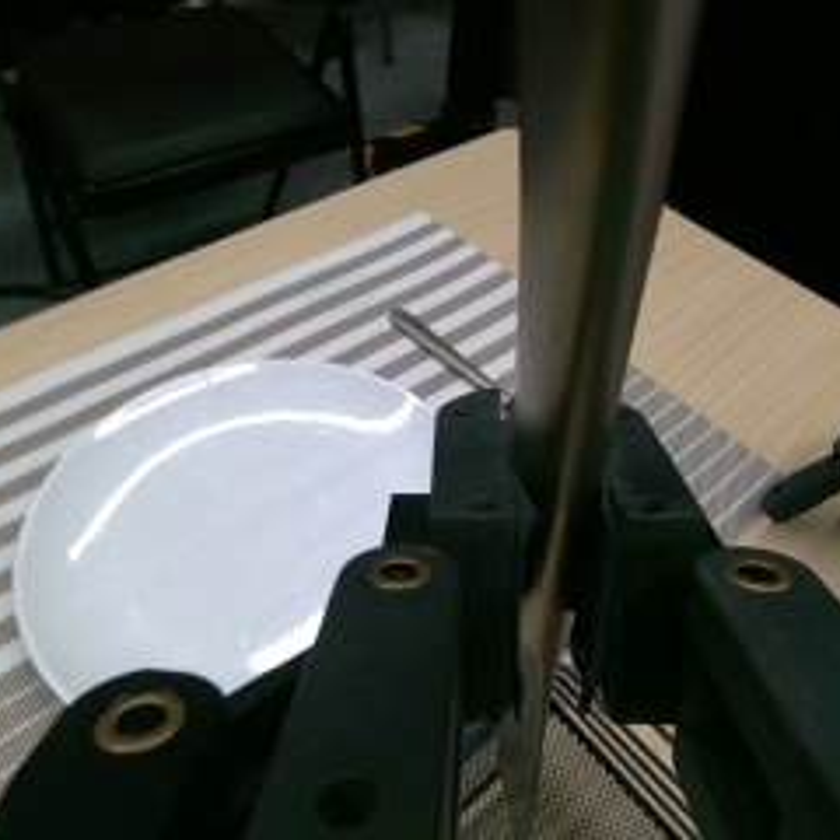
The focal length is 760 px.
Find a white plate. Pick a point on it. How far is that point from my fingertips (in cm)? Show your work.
Where the fingertips would meet: pixel (537, 470), depth ≈ 11.4 cm
White plate: pixel (211, 502), depth ≈ 34.7 cm
Forward = object depth − fingertip depth = 34.7 − 11.4 = 23.3 cm
Right of the fingertips ≈ -12.9 cm
Down from the fingertips ≈ 3.0 cm
Total distance = √(forward² + right² + down²) = √(23.3² + (-12.9)² + 3.0²) = 26.8 cm
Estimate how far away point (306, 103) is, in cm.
103.3
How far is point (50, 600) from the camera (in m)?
0.30
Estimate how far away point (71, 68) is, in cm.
103.8
